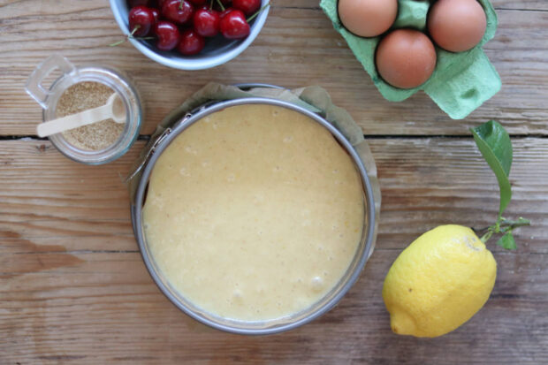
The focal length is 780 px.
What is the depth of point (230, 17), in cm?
56.2
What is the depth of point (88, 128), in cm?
57.9
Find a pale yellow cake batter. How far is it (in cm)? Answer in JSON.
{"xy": [254, 213], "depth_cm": 59.4}
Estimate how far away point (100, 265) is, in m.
0.637
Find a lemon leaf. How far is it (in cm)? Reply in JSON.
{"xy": [496, 155], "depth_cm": 61.4}
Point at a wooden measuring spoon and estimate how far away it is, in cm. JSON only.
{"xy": [86, 117], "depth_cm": 56.3}
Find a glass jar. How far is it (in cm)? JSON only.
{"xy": [78, 78], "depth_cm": 58.1}
